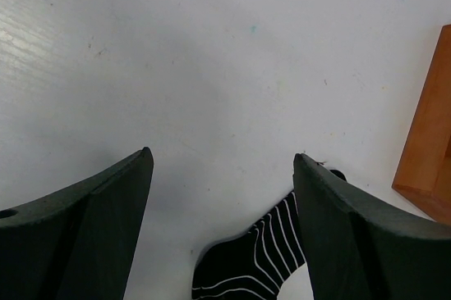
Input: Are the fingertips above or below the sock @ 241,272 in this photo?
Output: Above
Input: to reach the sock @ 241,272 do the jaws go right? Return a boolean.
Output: True
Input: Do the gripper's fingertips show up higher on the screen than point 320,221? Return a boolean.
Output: True
